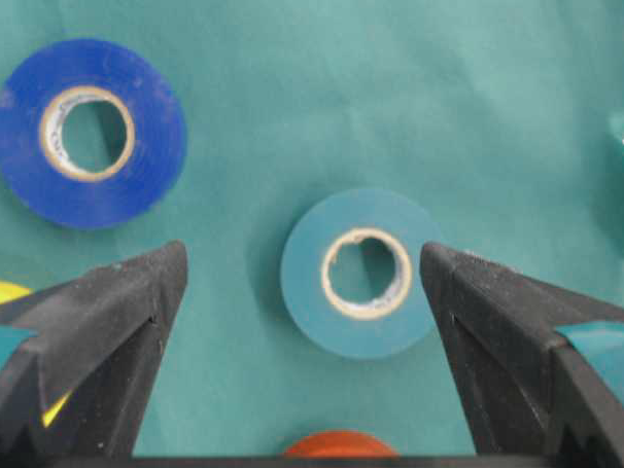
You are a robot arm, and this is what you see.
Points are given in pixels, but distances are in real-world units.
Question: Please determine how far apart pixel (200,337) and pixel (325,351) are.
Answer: 2.2 in.

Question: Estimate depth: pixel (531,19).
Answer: 11.6 in.

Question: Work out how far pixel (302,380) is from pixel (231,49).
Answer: 5.9 in.

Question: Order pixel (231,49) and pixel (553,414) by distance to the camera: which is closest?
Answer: Pixel (553,414).

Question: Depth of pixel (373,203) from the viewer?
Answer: 11.2 in.

